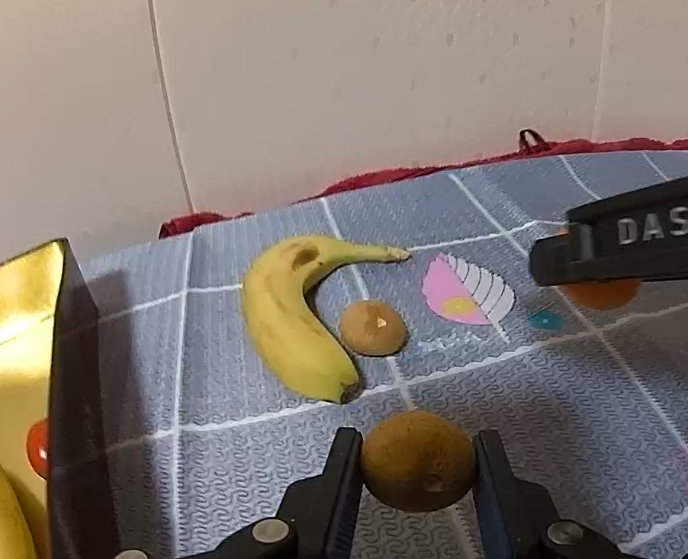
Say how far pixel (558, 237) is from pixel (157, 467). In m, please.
0.186
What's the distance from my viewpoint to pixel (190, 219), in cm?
37.1
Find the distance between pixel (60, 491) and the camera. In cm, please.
12.1
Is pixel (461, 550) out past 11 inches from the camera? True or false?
False
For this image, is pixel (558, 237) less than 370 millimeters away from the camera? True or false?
True
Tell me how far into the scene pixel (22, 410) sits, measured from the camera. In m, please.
0.209
